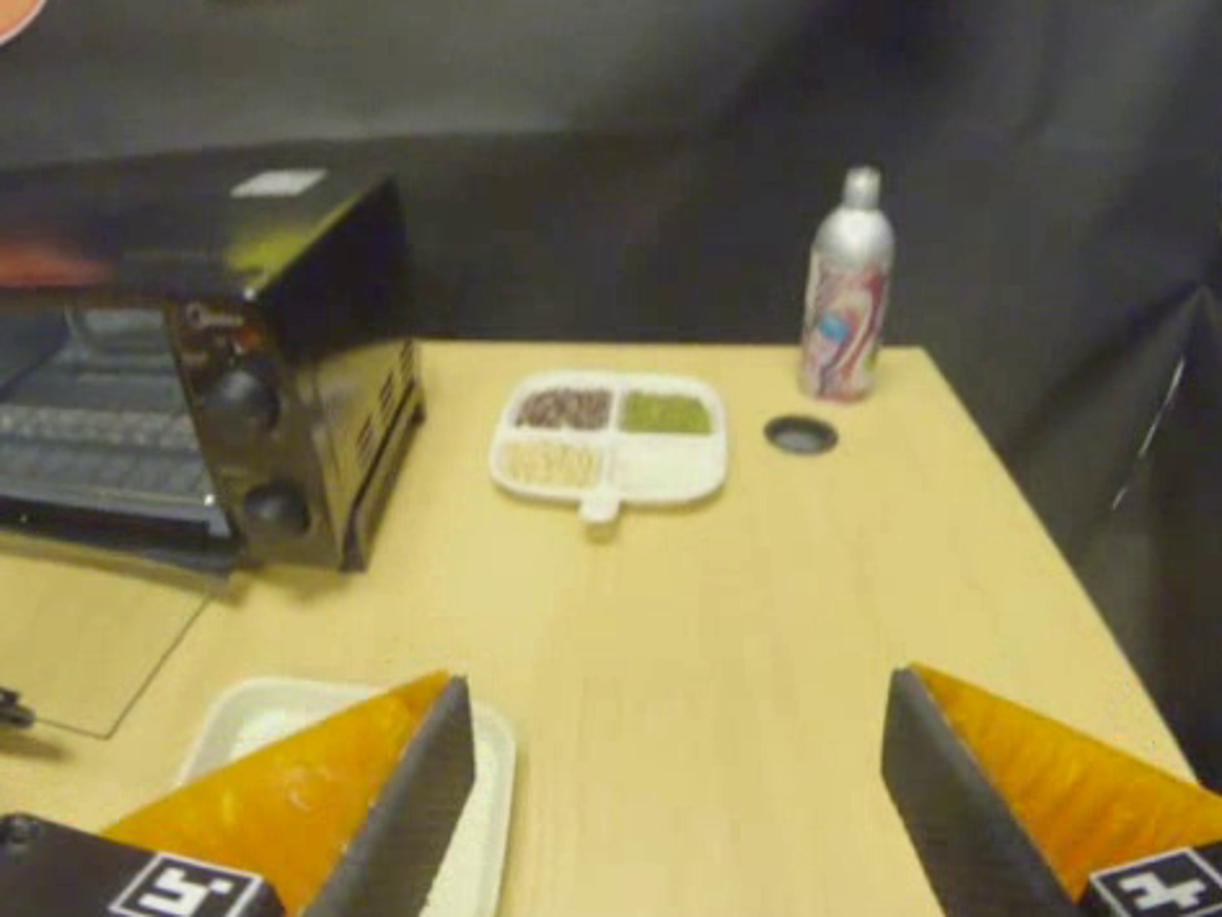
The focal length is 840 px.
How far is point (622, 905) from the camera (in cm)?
26.0
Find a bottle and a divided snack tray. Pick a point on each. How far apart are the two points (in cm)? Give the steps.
Bottle: pixel (847, 260), depth ≈ 58.6 cm
Divided snack tray: pixel (607, 433), depth ≈ 57.5 cm
Offset in the image plane ≈ 22.1 cm
Depth offset = 58.6 - 57.5 = 1.1 cm
Straight-line distance = sqrt(offset in the image plane^2 + depth offset^2) = sqrt(22.1^2 + 1.1^2) = 22.1 cm
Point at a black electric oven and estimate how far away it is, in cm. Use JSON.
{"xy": [133, 350], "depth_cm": 56.1}
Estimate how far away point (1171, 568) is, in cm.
83.9
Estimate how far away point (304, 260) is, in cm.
38.4
